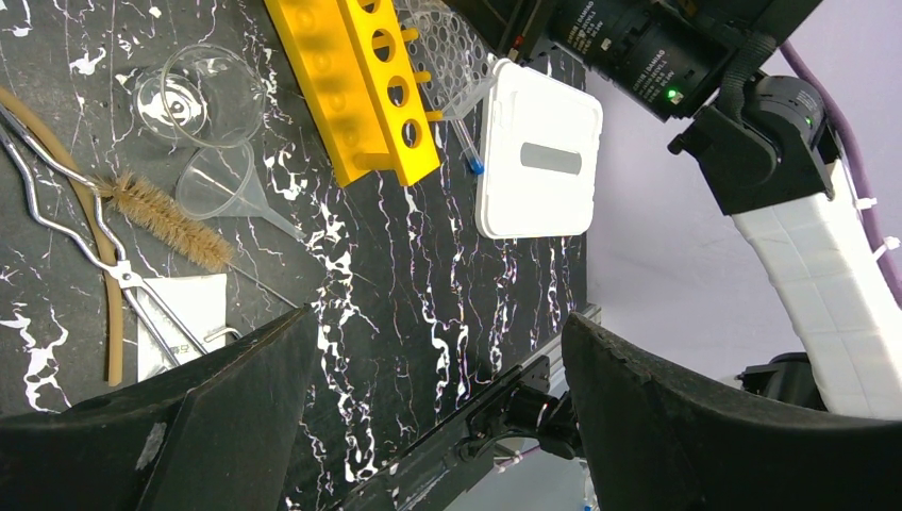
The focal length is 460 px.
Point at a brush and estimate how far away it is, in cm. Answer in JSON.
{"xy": [139, 199], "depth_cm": 28.3}
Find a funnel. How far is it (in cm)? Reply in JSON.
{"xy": [217, 188], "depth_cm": 33.3}
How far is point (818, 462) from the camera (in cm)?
4.8
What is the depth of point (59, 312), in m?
0.276
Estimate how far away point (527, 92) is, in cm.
57.5
